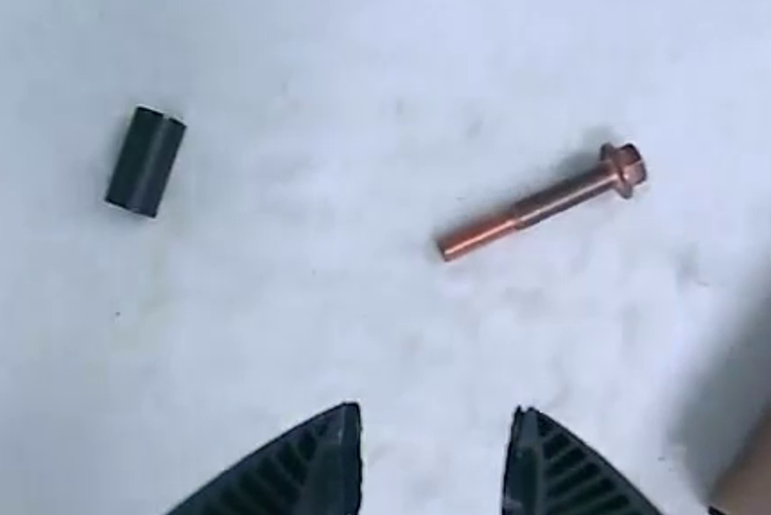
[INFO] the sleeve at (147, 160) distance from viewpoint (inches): 10
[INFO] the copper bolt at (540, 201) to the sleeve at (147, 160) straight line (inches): 5
